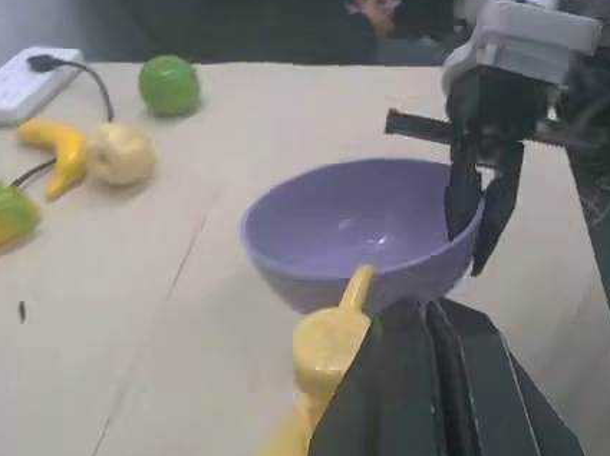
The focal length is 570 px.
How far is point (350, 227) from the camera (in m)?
0.370
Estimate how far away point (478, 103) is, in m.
0.282
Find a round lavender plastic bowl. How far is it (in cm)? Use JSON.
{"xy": [342, 217], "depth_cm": 37.0}
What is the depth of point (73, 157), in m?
0.599
